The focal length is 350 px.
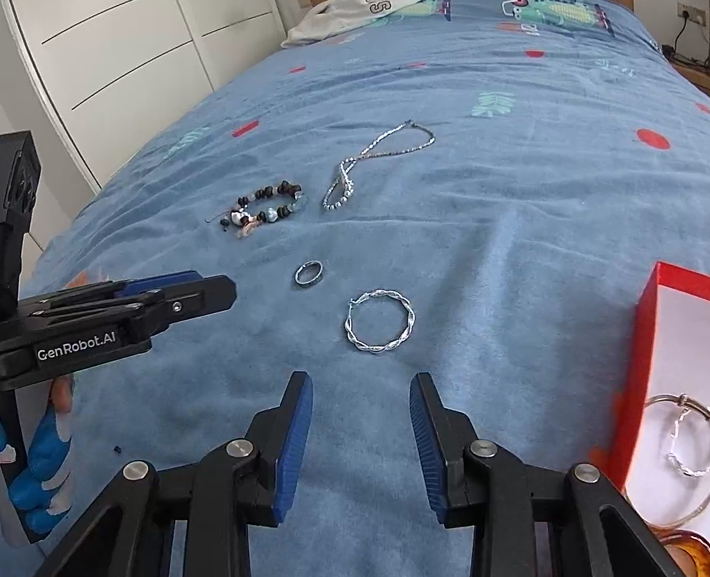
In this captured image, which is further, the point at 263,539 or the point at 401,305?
the point at 401,305

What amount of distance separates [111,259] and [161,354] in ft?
0.659

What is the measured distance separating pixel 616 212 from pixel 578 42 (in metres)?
0.770

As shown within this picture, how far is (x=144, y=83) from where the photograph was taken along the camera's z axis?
3.224 ft

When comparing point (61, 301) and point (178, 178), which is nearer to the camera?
point (61, 301)

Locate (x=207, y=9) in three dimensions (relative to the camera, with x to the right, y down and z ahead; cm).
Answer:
(-67.6, -126.6, 110.4)

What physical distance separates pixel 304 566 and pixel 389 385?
9.8 cm

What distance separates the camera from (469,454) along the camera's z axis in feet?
0.244

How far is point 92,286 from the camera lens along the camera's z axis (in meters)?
0.177

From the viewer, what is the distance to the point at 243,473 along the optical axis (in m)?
0.071

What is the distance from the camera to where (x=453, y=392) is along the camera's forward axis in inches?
5.88

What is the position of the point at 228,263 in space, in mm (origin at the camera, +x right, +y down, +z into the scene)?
(-103, -21, 271)

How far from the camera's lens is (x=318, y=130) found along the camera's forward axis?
386mm

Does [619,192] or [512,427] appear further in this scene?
[619,192]

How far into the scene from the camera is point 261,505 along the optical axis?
0.209 feet

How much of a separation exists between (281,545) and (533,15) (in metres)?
1.326

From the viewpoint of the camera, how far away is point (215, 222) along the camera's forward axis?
1.025ft
